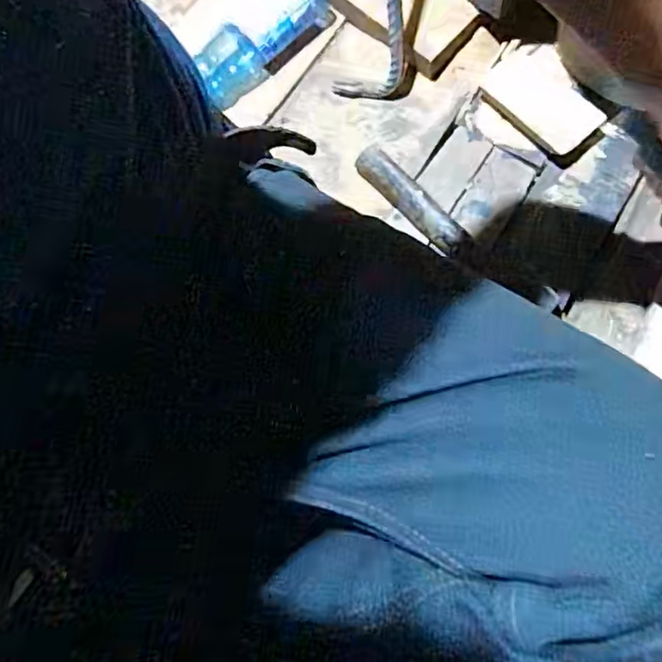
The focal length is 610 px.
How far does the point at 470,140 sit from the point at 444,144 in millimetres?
29

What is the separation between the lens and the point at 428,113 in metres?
0.66

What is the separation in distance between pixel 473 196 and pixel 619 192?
0.520 feet

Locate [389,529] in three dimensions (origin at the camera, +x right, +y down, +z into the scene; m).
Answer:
(0.033, 0.096, 0.324)

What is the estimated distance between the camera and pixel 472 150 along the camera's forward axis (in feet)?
2.07

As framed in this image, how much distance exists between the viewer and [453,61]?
65.4 centimetres

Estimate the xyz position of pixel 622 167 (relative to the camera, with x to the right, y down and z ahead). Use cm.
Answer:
(32.0, -17.9, 60.6)

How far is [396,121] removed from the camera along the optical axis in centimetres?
65.9

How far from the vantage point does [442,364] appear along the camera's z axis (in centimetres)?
32.2

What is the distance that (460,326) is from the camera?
1.088 feet

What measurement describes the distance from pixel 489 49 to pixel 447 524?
0.55m

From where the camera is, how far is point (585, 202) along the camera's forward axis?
23.75 inches

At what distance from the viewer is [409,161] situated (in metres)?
0.64

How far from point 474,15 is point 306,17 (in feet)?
0.63

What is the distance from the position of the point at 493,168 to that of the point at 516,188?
33 mm

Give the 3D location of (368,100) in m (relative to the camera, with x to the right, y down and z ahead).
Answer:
(0.046, -0.267, 0.672)

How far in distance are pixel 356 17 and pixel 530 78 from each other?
220mm

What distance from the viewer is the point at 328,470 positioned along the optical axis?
0.34 m
